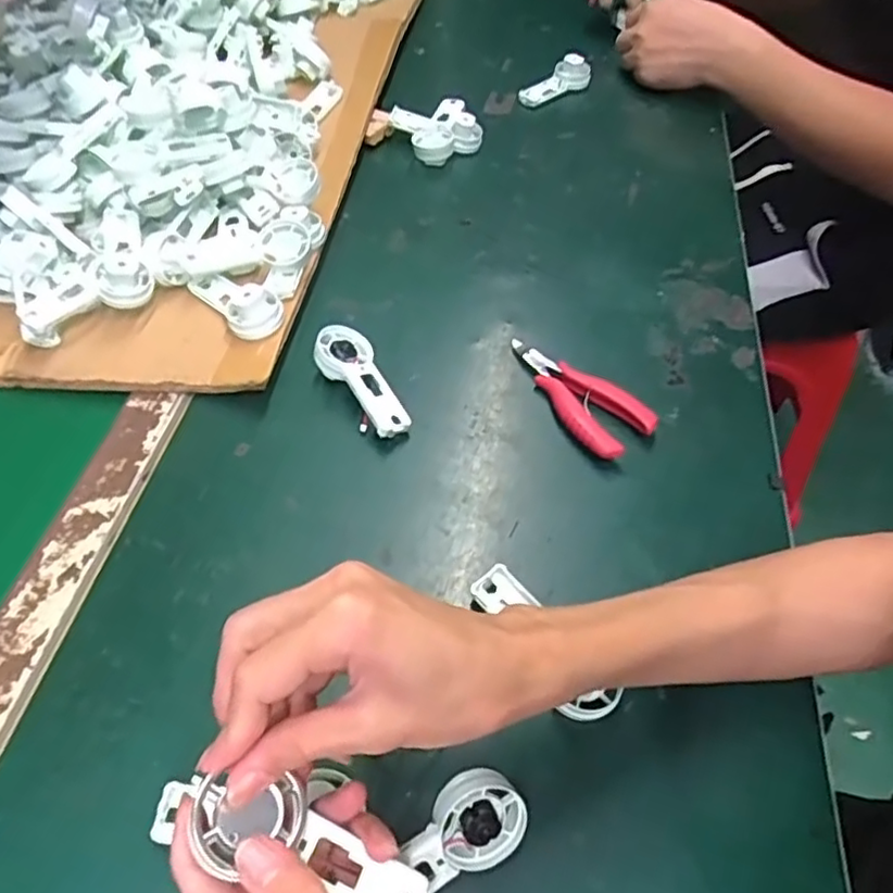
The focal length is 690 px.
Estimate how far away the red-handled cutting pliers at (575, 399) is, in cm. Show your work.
Opposite edges: (515, 338), (648, 437)
Physical span across the line of sight ≈ 11.5 cm
Span in the image = √((648 − 515)² + (437 − 338)²) = 166 px
Distance = focal length × physical span / span in the image = 690 × 11.5 / 166 = 47.8 cm
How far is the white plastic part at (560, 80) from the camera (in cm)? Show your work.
Opposite edges: (525, 107), (586, 60)
Physical span across the line of sight ≈ 8.8 cm
Span in the image = √((586 − 525)² + (107 − 60)²) = 77 px
Distance = focal length × physical span / span in the image = 690 × 8.8 / 77 = 78.9 cm
